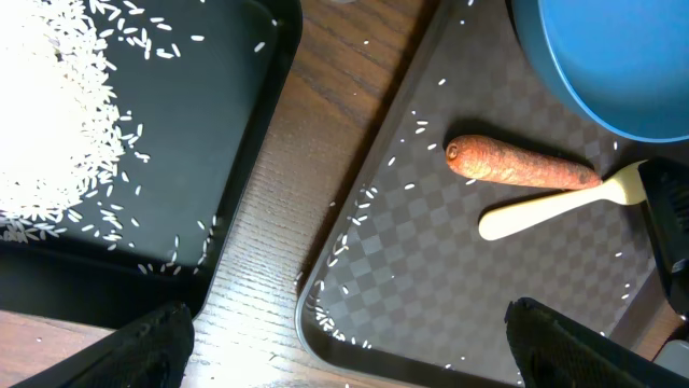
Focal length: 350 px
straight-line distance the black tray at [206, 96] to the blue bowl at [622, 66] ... 26.6 cm
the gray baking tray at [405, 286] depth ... 24.9 cm
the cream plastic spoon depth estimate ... 25.8 cm
